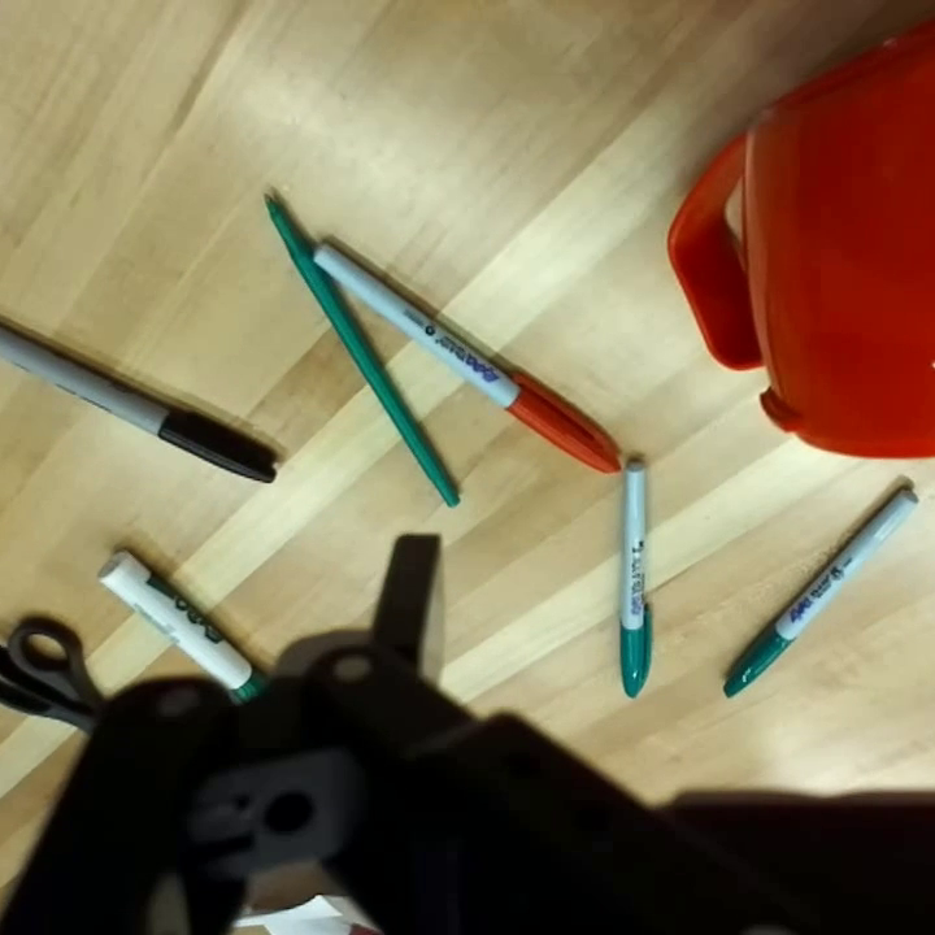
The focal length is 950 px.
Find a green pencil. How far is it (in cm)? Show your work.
Pixel: (370, 368)
Endpoints: (266, 197), (454, 505)
Size in pixels = sqrt((454 - 266)^2 + (505 - 197)^2) = 361 px
True size ≈ 14.6 cm
Distance = focal length * true size / size in pixels = 950 * 14.6 / 361 = 38.4 cm
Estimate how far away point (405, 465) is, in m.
0.41
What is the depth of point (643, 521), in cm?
39.8
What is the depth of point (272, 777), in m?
0.11
